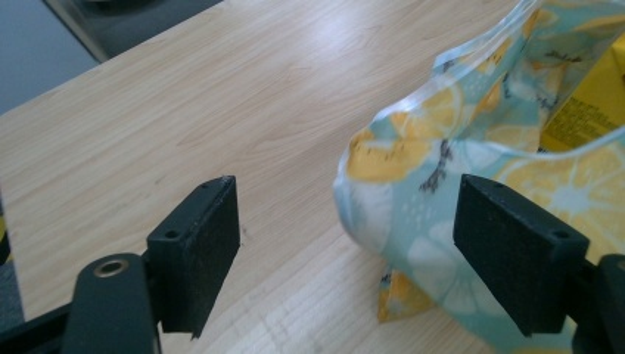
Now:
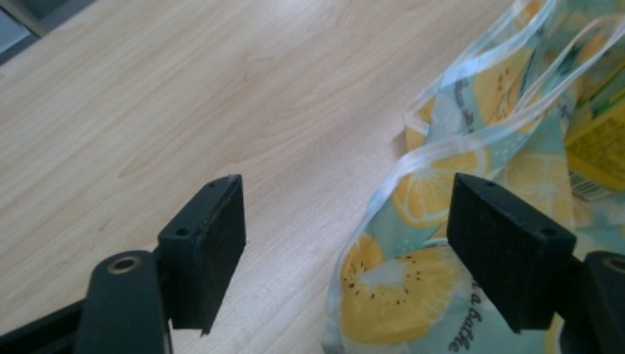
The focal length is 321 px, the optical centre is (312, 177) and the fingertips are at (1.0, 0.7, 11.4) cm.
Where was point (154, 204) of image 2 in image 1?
[202, 166]
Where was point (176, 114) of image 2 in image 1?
[228, 103]
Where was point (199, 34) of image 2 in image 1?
[254, 49]
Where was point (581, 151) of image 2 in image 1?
[556, 132]
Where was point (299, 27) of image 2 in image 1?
[334, 48]
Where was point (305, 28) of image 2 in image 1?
[338, 49]
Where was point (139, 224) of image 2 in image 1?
[187, 181]
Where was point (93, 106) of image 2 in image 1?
[163, 94]
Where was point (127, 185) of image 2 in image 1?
[182, 151]
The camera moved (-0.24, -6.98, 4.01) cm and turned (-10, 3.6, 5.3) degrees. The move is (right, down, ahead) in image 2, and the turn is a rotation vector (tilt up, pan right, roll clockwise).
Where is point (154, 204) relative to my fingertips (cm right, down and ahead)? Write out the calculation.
In image 1: (202, 166)
Lens distortion: small
With the camera's turn undone = (202, 166) rotated by (10, -3.6, -5.3) degrees = (173, 120)
Disparity in y = 120 - 204 = -84 px
Pixels from centre = 120 - 177 = -57 px
Depth = (focal length · move down - pixels from centre · move ahead) / disparity = (321 · (-6.98) - (-57) · 4.01) / (-84) = (-2240.58 - (-228.57)) / (-84) = -2012.01 / (-84) = 24.0 cm
Right of the camera = (x - centre x) · depth / focal length = (154 - 312) · 24.0 / 321 = -11.8 cm
Down from the camera = (y - centre y) · depth / focal length = (204 - 177) · 24.0 / 321 = 2.0 cm
From the fingertips = (right, down, depth) - fingertips = (-11.8, 2.0, 24.0) - (1.0, 0.7, 11.4) = (-12.8, 1.3, 12.6) cm
Is that point where the fingertips would close? no
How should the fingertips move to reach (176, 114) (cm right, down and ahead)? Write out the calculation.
In image 1: (228, 103)
Lens distortion: small
With the camera's turn undone = (228, 103) rotated by (10, -3.6, -5.3) degrees = (191, 49)
Disparity in y = 49 - 114 = -65 px
Pixels from centre = 49 - 177 = -128 px
Depth = (focal length · move down - pixels from centre · move ahead) / disparity = (321 · (-6.98) - (-128) · 4.01) / (-65) = (-2240.58 - (-513.28)) / (-65) = -1727.3 / (-65) = 26.6 cm
Right of the camera ≈ -11.4 cm
Down from the camera ≈ -5.3 cm
From the fingertips = (right, down, depth) - fingertips = (-11.4, -5.3, 26.6) - (1.0, 0.7, 11.4) = (-12.4, -6.0, 15.2) cm
Is that point where the fingertips would close? no
